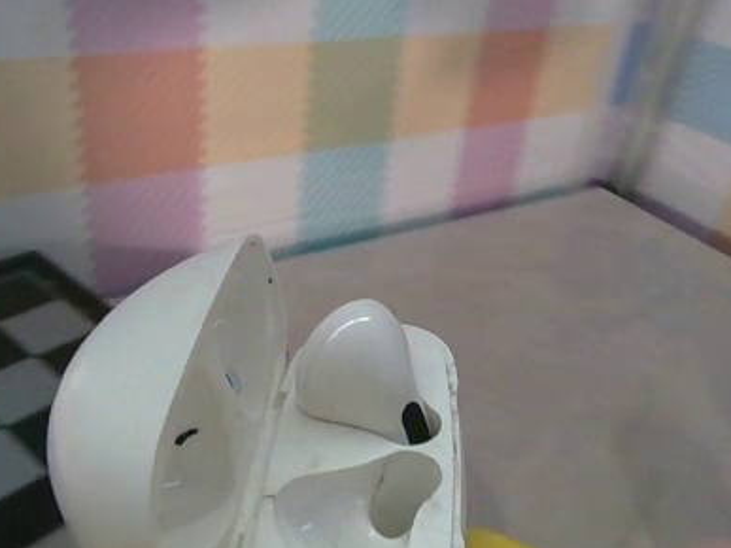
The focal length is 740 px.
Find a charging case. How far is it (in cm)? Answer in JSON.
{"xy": [199, 486], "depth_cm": 6.5}
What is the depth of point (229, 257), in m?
0.08
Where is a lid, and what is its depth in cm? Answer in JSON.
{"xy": [161, 435], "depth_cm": 5.7}
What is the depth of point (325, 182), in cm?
62.5
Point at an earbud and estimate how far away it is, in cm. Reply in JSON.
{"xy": [354, 363], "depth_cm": 7.8}
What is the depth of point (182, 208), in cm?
55.8
